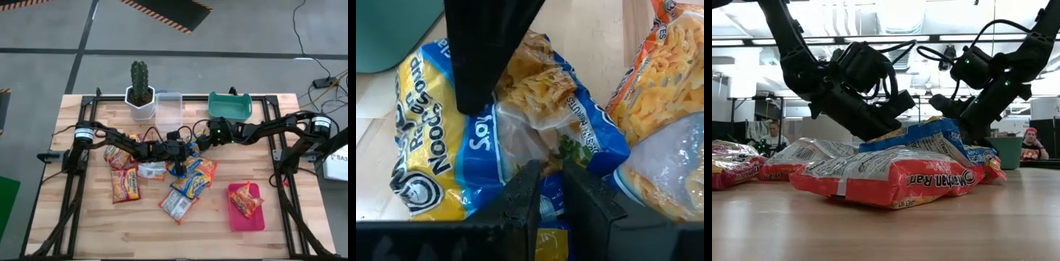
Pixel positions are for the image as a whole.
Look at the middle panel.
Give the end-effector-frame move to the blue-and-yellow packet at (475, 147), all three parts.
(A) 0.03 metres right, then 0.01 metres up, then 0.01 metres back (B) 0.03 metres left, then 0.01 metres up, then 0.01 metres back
B
